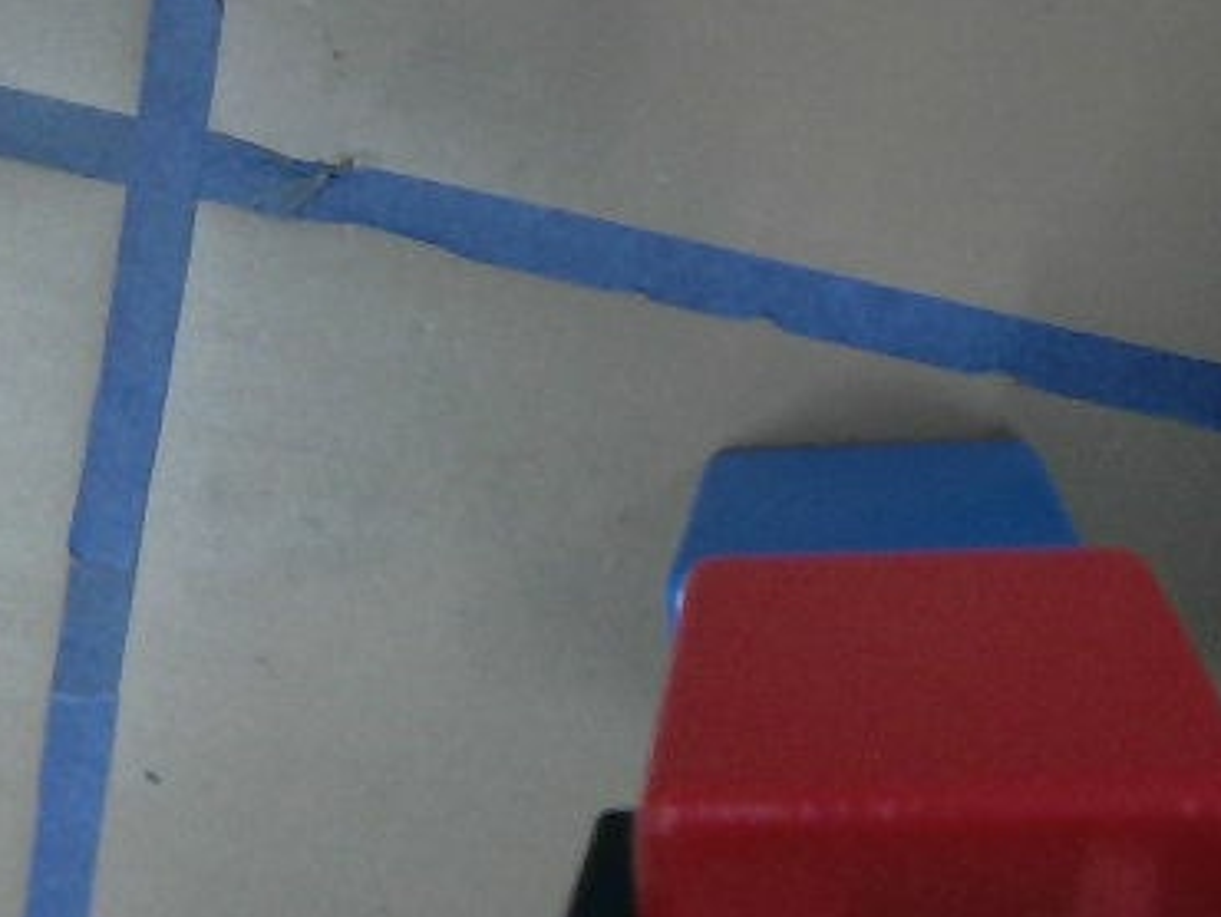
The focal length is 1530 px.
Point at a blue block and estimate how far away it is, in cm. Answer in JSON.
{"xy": [909, 493], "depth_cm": 20.3}
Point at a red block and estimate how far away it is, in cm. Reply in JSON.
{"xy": [958, 839], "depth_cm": 12.2}
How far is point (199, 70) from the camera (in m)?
0.213
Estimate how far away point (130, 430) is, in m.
0.224
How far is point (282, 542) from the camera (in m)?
0.228
